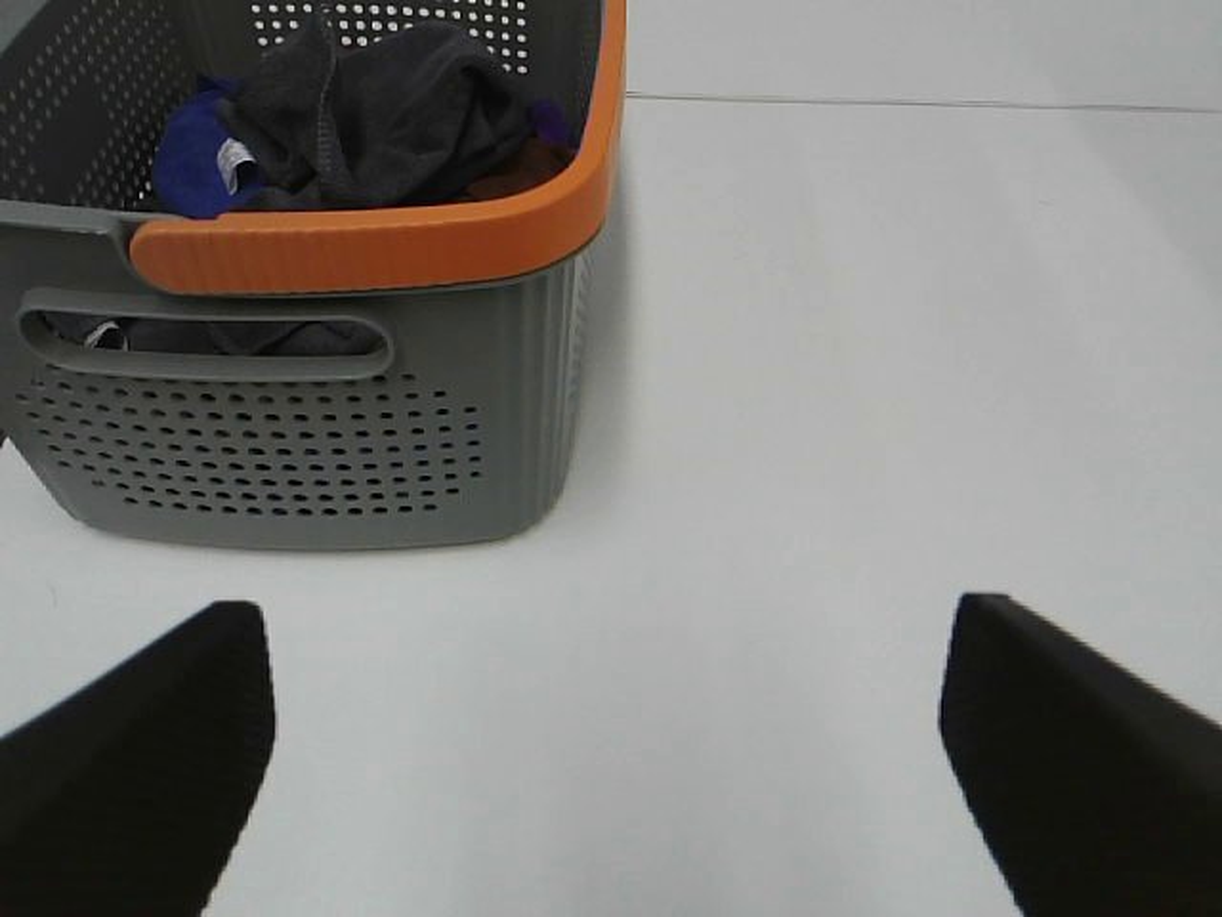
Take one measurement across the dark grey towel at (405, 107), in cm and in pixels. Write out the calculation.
Physical size ≈ 15.0 cm
Opposite edges: (222, 114), (526, 104)
Size in the image = √((526 - 222)² + (114 - 104)²) = 304 px
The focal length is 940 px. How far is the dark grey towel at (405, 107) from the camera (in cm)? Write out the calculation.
Distance = focal length · physical size / size in the image = 940 · 15.0 / 304 = 46.4 cm
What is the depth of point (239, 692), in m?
0.109
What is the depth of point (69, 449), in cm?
37.1
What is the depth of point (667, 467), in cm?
46.4
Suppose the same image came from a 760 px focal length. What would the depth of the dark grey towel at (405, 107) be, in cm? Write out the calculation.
Distance = focal length · physical size / size in the image = 760 · 15.0 / 304 = 37.5 cm
